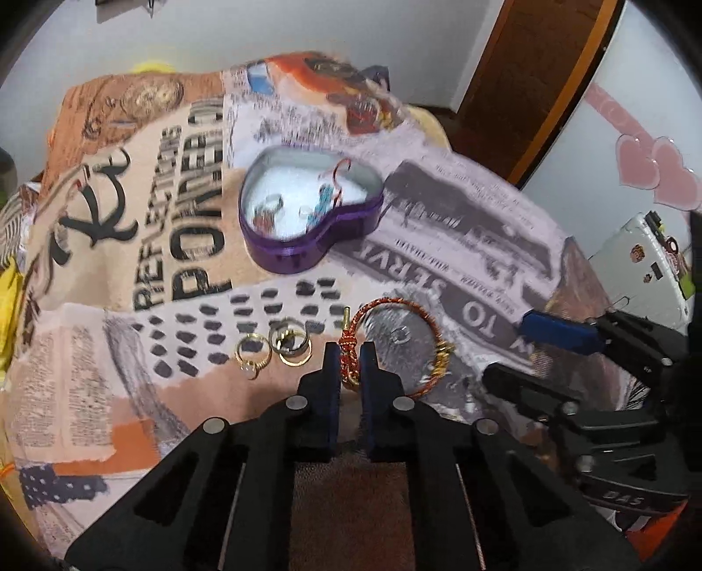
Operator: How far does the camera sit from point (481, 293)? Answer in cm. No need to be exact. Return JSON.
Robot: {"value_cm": 17}
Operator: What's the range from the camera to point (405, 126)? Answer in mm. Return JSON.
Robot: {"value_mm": 336}
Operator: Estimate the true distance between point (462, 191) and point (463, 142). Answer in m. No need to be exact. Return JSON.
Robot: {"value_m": 1.81}
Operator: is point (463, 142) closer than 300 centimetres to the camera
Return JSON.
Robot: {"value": true}
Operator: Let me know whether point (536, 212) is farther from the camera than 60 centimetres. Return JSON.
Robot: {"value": false}
